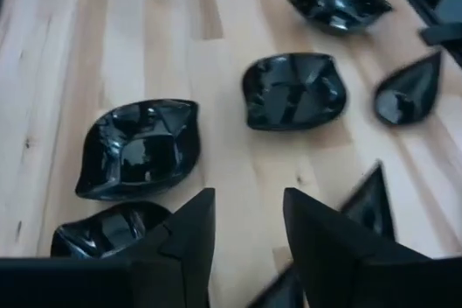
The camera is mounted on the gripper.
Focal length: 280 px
<question>I'm curious how wide the glossy black mini plate at (294, 89) is. Roughly is fine.</question>
<answer>87 millimetres</answer>
<question>Distance of the glossy black mini plate at (294, 89) from the lens? Roughly is fine.</question>
<answer>247 millimetres</answer>
<question>Can you tell whether the leaf-shaped mini plate at (407, 93) is broader than 200 millimetres? Return a boolean.</question>
<answer>False</answer>
